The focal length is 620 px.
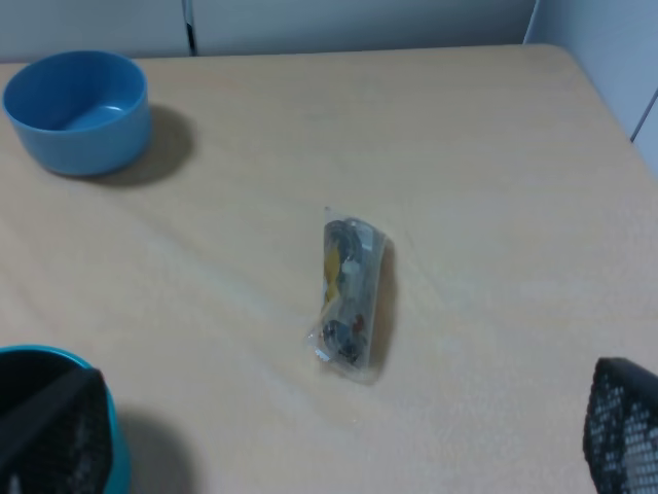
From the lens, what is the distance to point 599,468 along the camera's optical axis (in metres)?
0.11

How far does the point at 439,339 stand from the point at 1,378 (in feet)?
0.92

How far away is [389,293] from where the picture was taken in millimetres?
474

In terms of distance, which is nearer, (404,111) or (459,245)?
(459,245)

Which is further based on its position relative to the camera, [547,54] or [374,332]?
[547,54]

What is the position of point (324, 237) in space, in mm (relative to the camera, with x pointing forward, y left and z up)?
(474, 5, 8)

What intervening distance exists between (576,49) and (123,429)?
0.59 m

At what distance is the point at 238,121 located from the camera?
0.60 m

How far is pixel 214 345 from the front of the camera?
43.6 cm

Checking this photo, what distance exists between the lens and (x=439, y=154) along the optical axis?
0.58m

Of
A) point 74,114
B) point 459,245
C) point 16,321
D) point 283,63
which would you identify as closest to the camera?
point 16,321

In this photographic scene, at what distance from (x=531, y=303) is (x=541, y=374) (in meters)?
0.06

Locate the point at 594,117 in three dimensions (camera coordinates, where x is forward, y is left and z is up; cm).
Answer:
(63.2, -26.3, 13.0)

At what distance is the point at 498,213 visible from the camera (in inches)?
21.14

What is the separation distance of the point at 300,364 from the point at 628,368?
0.33 metres

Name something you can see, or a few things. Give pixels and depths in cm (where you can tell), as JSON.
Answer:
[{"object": "clear snack packet", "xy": [351, 293]}, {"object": "handleless blue bowl", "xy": [76, 108], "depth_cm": 57.8}]

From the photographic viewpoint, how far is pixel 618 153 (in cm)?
59.7

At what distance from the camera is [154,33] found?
2.160 ft
